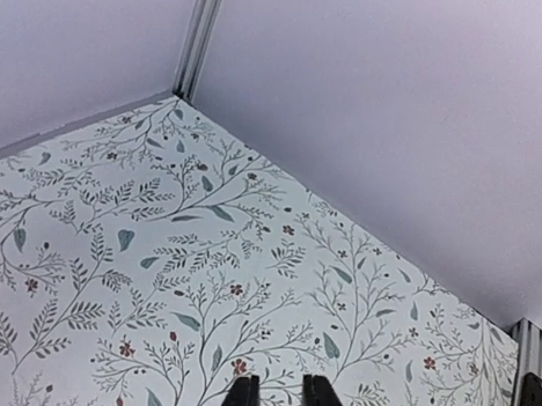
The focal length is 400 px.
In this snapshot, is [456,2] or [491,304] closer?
[456,2]

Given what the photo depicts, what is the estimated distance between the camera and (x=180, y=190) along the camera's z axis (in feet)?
1.64

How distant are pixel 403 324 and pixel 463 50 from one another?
362 millimetres

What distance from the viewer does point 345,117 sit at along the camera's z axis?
1.904 feet

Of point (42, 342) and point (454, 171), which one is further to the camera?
point (454, 171)

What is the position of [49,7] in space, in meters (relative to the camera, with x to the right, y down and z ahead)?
(-0.269, -0.233, 0.384)

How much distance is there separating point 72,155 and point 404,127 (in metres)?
0.46

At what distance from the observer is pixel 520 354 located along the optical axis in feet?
1.58

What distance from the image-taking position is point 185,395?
12.38 inches

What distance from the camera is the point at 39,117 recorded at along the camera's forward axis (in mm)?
480

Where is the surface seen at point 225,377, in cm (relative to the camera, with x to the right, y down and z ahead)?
(-4.3, 16.2, 34.0)

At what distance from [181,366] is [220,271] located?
123mm

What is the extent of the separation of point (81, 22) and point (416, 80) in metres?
0.46

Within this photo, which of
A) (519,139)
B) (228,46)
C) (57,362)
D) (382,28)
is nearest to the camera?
(57,362)

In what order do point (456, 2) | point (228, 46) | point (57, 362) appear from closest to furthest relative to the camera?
point (57, 362), point (456, 2), point (228, 46)

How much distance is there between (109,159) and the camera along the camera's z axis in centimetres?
49.3

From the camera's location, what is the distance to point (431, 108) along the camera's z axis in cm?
50.5

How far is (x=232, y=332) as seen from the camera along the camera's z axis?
14.90 inches

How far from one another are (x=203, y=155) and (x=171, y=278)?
0.731ft

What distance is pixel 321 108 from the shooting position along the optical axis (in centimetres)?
59.5

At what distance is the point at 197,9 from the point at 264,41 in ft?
0.44

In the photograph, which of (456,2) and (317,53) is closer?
(456,2)

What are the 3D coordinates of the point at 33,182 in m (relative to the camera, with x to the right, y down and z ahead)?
(-0.287, -0.023, 0.417)
